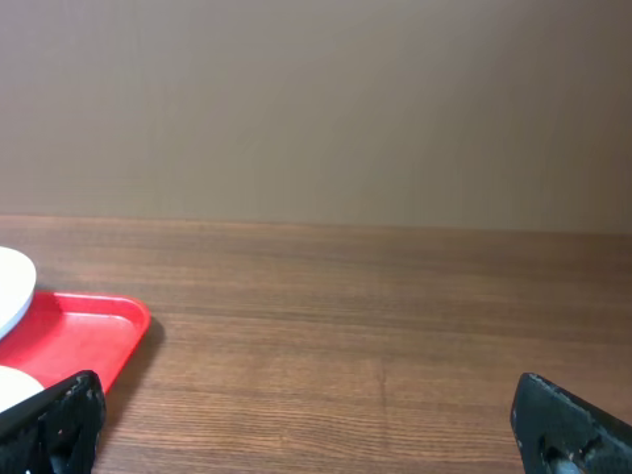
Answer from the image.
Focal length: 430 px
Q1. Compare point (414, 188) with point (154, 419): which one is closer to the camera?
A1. point (154, 419)

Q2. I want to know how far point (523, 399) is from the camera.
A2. roughly 0.092 metres

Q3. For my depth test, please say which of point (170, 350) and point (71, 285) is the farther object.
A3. point (71, 285)

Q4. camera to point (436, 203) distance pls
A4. roughly 0.601 metres

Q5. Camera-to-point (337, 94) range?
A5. roughly 0.538 metres

